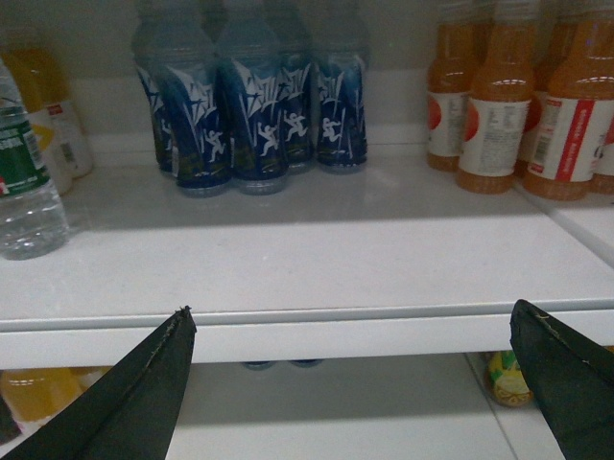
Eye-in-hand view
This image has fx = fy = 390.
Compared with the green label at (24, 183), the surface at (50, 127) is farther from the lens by five inches.
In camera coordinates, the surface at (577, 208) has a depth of sixteen inches.
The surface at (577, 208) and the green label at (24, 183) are twenty-one inches apart.
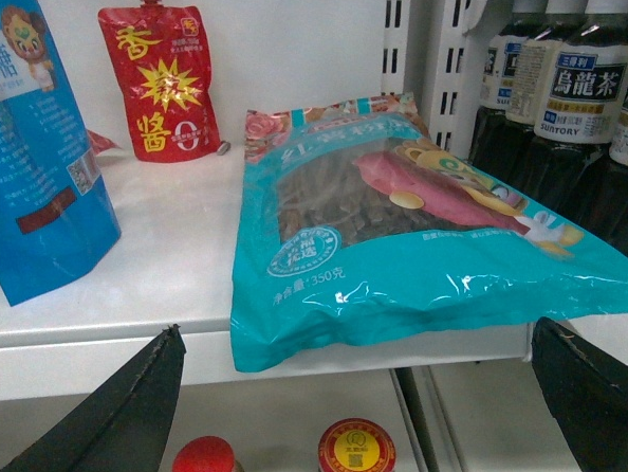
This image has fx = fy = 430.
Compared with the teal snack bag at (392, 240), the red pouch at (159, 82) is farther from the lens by eight inches.
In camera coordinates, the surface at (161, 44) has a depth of sixteen inches.
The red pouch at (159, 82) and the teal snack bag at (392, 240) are thirteen inches apart.
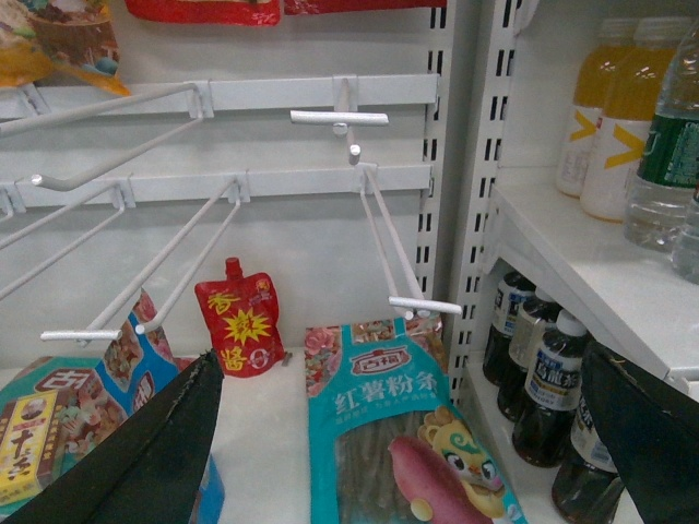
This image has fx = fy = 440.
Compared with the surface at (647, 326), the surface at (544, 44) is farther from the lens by seven inches.
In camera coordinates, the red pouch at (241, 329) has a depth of twenty-two inches.
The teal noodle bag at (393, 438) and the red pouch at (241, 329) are nine inches apart.
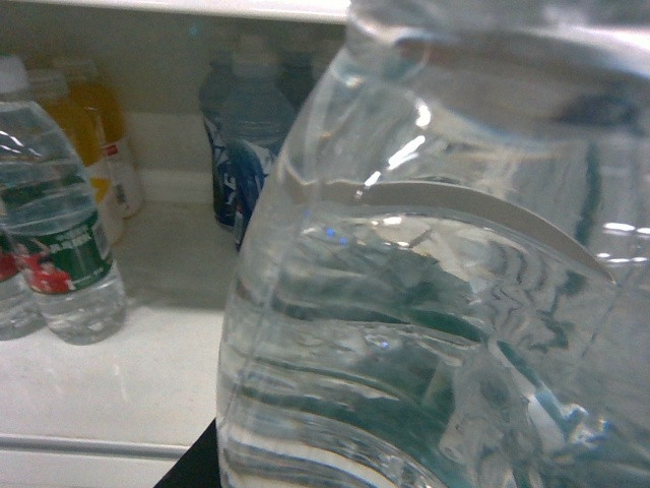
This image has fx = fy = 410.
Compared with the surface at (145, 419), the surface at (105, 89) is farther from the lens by six inches.
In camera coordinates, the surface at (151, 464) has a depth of eleven inches.
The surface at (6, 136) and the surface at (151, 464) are nine inches apart.
